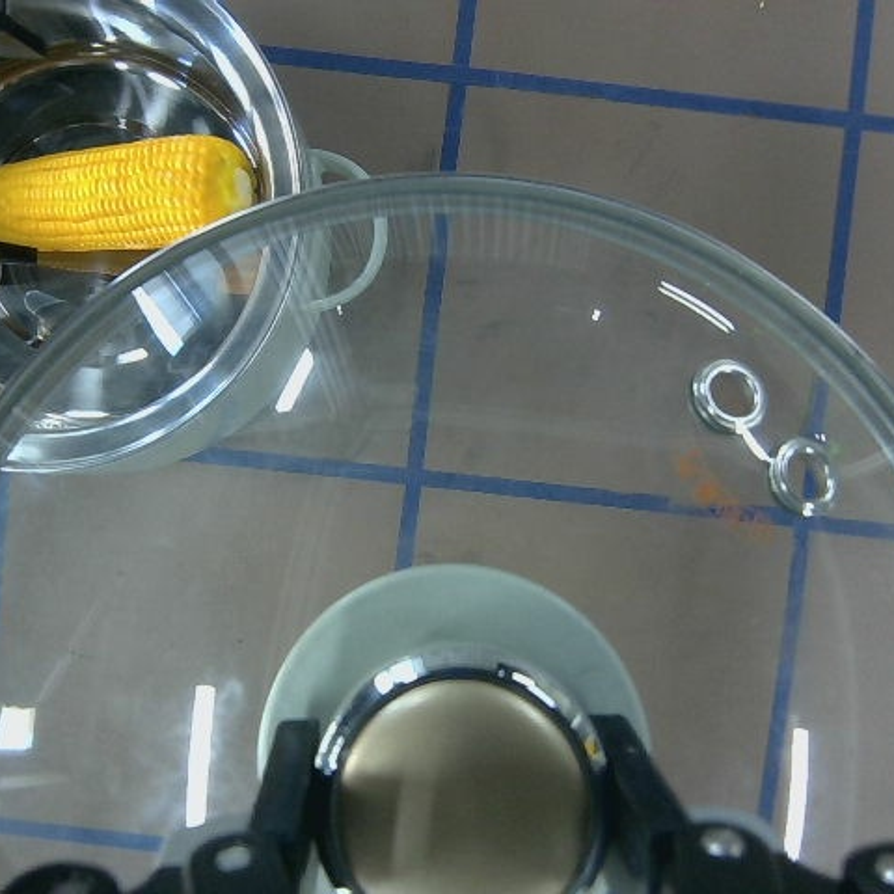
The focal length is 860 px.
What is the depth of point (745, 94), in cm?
50.4
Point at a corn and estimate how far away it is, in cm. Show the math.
Position in the image: (131, 196)
Opposite edges: (105, 147), (121, 248)
Span in the image = sqrt((121 - 105)^2 + (248 - 147)^2) = 102 px
True span: about 4.8 cm
Distance from the camera = focal length * true span / span in the image = 860 * 4.8 / 102 = 40.5 cm
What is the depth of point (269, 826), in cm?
11.9
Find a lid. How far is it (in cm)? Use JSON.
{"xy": [652, 503], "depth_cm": 50.4}
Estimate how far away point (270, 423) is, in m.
0.436
